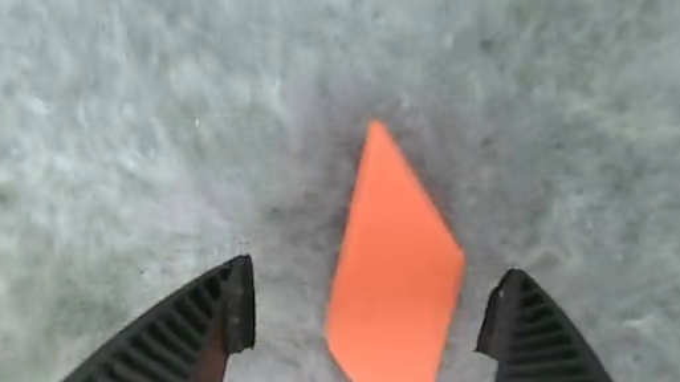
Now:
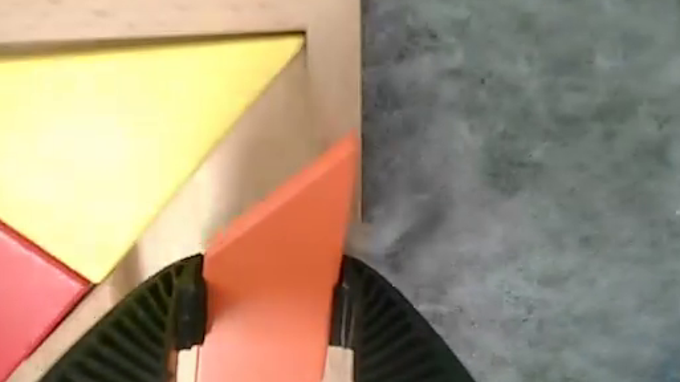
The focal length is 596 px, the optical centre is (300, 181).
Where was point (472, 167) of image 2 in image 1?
[44, 314]
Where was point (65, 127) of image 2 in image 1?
out of view
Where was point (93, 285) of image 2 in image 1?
out of view
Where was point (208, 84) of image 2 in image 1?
out of view
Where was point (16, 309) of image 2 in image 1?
out of view
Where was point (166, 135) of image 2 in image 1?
out of view
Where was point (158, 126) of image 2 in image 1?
out of view
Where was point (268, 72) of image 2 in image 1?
out of view
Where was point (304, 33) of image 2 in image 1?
out of view
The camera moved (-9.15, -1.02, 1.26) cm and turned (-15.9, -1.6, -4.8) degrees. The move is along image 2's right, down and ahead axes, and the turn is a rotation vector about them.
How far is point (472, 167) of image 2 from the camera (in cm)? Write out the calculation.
Match in image 1: (44, 314)
Lens distortion: small
Without the rotation = (44, 314) rotated by (15.9, 1.6, 4.8) degrees = (65, 126)
Shift in x = 65 - 472 = -407 px
Pixels from centre = 65 - 300 = -235 px
Depth = (focal length * move right - pixels from centre * move ahead) / shift = (596 * (-9.15) - (-235) * 1.26) / (-407) = (-5453.4 - (-296.1)) / (-407) = -5157.3 / (-407) = 12.7 cm
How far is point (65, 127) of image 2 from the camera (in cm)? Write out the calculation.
Match in image 1: out of view, so can't triangulate
Estimated depth ≈ 11.8 cm
